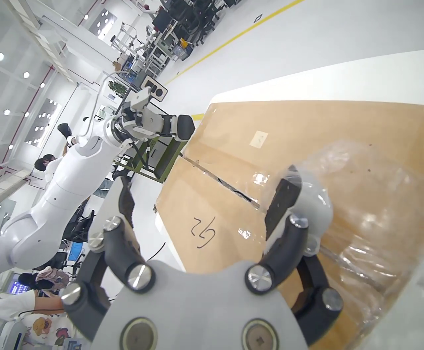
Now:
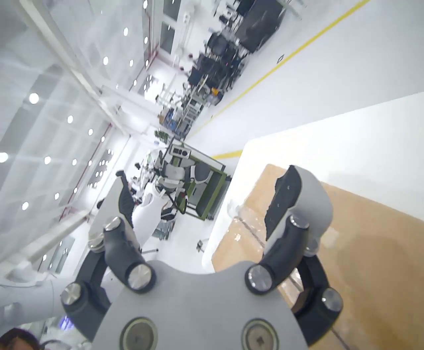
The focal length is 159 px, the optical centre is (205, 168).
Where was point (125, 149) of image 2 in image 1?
[71, 100]
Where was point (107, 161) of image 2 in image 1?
[49, 114]
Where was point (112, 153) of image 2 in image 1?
[54, 104]
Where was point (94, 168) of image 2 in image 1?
[33, 120]
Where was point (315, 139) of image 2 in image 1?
[288, 92]
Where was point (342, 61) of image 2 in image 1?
[319, 32]
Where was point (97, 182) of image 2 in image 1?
[38, 138]
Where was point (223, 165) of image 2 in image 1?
hidden
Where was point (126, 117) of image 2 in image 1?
[73, 59]
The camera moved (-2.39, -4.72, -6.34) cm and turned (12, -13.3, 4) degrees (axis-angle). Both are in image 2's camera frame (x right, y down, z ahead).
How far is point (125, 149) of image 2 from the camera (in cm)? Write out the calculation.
Match in image 1: (71, 100)
Lens distortion: too large to triangulate
Depth ~ 653.6 cm
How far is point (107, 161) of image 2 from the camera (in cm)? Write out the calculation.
Match in image 1: (49, 114)
Lens distortion: too large to triangulate
Depth ~ 639.2 cm
